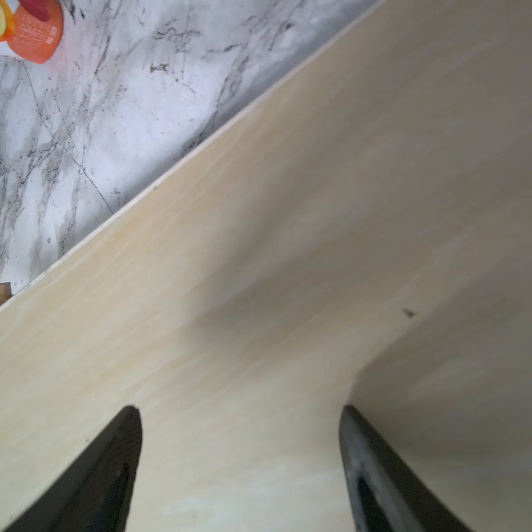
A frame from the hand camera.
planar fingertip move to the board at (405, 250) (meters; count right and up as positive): (+0.050, +0.049)
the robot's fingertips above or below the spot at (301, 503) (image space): above
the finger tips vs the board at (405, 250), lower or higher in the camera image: lower
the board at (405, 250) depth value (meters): 0.091
